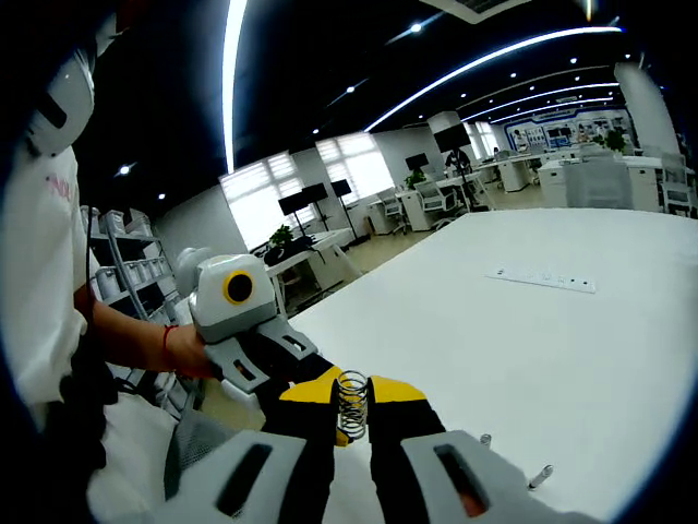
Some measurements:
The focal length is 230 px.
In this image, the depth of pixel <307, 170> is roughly 458.2cm.
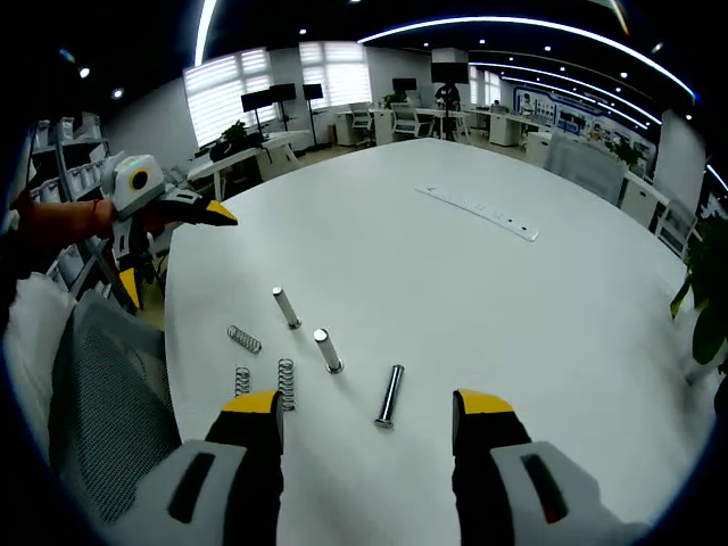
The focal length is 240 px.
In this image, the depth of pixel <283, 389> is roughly 21.0cm.
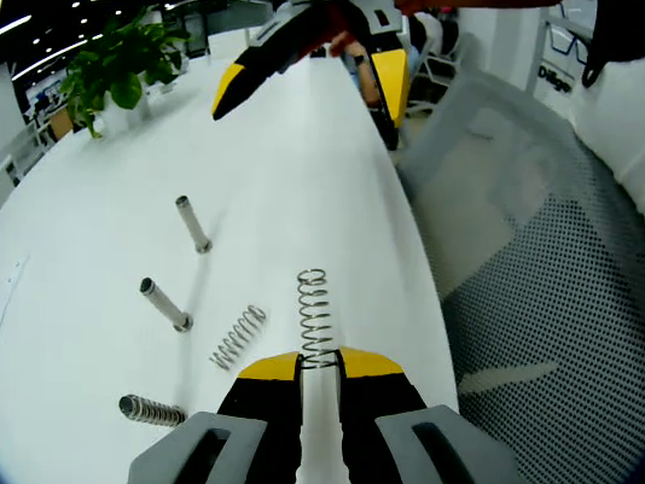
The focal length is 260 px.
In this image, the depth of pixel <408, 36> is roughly 12.1cm.
